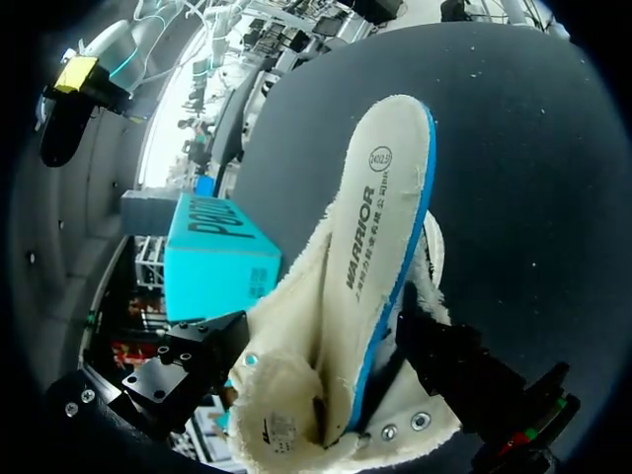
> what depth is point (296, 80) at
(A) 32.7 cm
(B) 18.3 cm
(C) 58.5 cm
A
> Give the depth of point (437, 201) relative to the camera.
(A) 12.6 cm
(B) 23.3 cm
A
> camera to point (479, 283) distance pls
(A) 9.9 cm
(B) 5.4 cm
A
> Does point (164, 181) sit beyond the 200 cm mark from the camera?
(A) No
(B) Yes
B
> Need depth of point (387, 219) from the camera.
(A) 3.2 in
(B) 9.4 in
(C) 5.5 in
A
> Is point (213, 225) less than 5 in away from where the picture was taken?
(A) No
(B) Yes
A
